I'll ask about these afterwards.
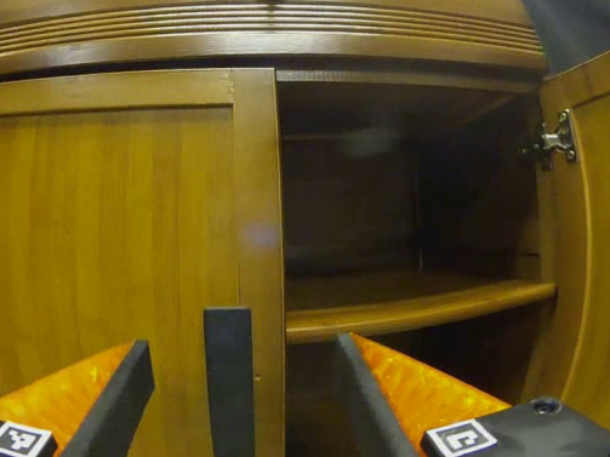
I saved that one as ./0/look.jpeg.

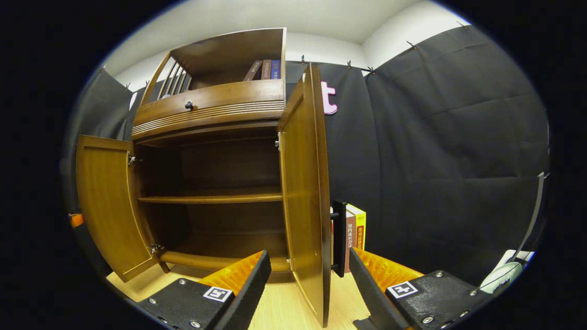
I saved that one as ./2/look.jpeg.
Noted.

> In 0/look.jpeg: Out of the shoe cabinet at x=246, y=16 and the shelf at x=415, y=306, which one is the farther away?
The shelf
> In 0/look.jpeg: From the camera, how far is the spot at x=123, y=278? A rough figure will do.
26 centimetres
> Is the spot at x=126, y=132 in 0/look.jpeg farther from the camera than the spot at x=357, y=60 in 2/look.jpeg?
No
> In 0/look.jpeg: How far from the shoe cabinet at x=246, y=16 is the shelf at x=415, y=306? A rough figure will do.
32 centimetres
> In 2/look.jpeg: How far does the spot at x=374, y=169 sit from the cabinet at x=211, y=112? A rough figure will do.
100 centimetres
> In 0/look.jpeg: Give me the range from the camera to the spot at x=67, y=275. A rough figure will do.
25 centimetres
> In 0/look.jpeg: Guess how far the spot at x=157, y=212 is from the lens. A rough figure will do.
27 centimetres
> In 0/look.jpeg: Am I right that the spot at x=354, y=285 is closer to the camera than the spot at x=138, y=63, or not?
No
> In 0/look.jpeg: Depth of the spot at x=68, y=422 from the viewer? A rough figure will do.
8 centimetres
